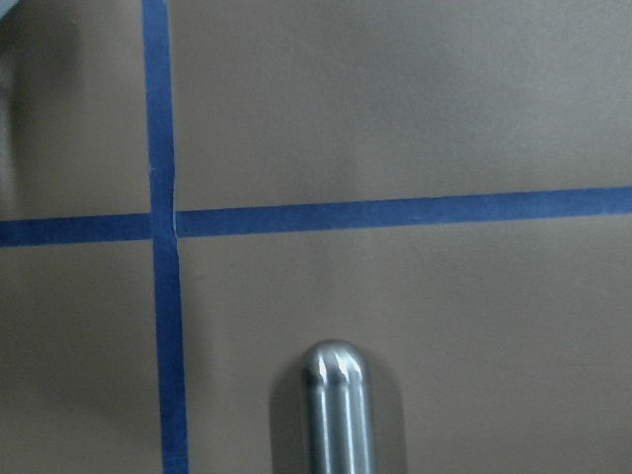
- The spot at pixel (449, 59) and the spot at pixel (33, 275): distance? I need it in inches. Number only.
= 7
- The spot at pixel (287, 291) and the spot at pixel (497, 304): distance? I need it in inches. Number only.
= 3
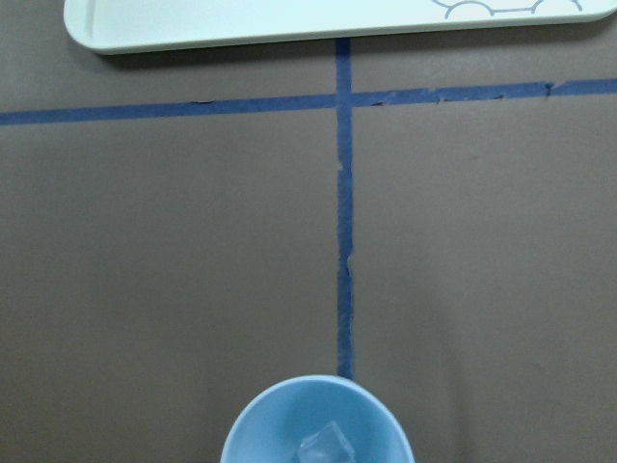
- The spot at pixel (514, 274) and the spot at pixel (93, 410): distance? I need it in inches. Number only.
= 10
- The spot at pixel (587, 76) and the spot at pixel (177, 192): distance? I need it in inches. Number only.
= 11
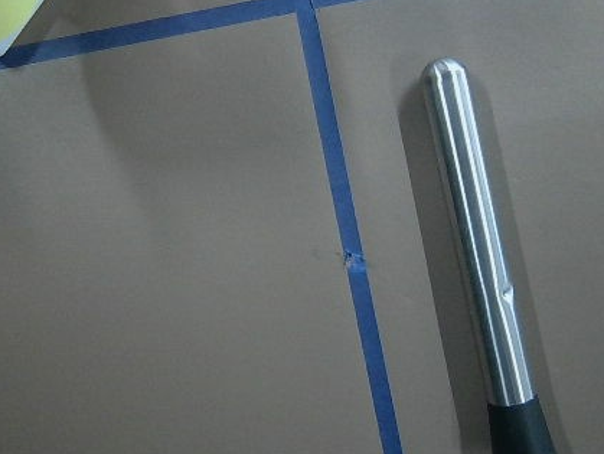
- The spot at pixel (408, 128) and the spot at pixel (165, 375): distance? I need it in inches. Number only.
= 7
- The spot at pixel (330, 440) and the spot at pixel (348, 304): distance? I need it in inches. Number only.
= 3
